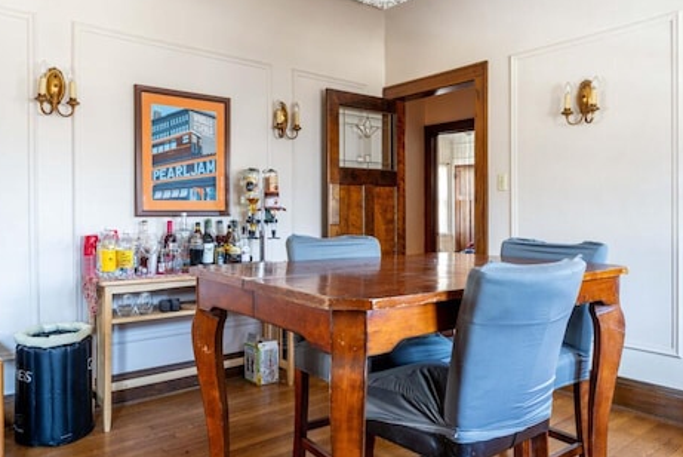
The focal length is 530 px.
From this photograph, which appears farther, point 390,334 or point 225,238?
point 225,238

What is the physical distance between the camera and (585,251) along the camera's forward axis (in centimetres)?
210

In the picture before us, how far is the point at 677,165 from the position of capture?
281cm

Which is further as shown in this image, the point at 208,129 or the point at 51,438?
the point at 208,129

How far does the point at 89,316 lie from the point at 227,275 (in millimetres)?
1744

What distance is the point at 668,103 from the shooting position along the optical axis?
2.84 meters

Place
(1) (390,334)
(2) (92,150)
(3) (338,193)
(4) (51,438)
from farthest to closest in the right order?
(3) (338,193), (2) (92,150), (4) (51,438), (1) (390,334)

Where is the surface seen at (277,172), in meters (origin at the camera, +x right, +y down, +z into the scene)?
(-0.46, -0.40, 3.81)

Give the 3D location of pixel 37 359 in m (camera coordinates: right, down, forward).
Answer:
(-1.39, 0.60, 2.39)

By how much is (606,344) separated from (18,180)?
113 inches

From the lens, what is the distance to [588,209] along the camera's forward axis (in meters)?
3.18

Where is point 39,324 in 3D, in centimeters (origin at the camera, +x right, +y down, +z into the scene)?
(-164, 52, 283)

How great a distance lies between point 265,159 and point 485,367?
2.78 m

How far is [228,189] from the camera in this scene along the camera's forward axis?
3547 mm

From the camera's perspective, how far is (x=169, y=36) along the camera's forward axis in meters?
3.30

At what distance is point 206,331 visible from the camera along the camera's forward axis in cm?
171

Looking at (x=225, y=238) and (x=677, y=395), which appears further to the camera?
(x=225, y=238)

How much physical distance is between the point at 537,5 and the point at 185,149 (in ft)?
7.96

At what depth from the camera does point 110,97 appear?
3.07m

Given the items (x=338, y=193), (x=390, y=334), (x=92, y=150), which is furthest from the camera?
(x=338, y=193)

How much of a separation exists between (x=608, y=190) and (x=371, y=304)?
2452 mm

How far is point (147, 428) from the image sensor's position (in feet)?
8.72

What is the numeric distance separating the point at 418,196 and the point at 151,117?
127 inches
